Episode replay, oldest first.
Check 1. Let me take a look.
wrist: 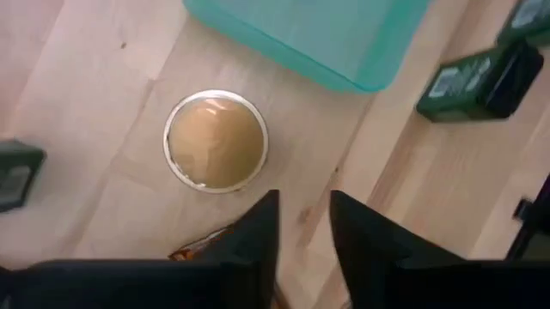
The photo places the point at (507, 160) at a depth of 30.4 cm.
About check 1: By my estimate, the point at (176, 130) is 25.7 cm from the camera.
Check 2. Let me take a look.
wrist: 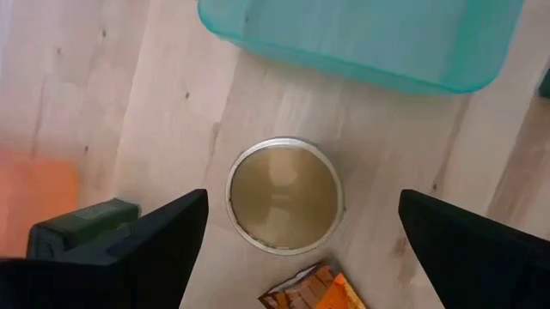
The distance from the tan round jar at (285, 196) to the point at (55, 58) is 28.2 cm.
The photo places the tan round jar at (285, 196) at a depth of 13.4 cm.
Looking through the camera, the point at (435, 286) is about 8.7 cm away.
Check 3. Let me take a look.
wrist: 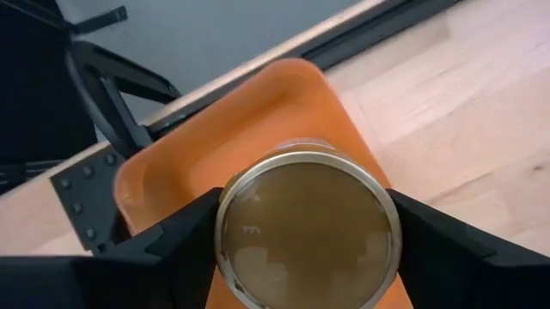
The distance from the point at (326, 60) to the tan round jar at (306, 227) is 12.9 cm.
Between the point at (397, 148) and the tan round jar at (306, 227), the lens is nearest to the tan round jar at (306, 227).
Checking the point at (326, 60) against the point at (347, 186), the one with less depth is the point at (347, 186).
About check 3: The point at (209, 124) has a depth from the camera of 14.7 cm.
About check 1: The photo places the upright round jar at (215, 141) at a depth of 26.3 cm.
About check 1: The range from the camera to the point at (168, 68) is 25.1 cm.
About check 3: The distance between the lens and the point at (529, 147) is 18.1 cm.
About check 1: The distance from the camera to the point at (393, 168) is 28.8 cm.
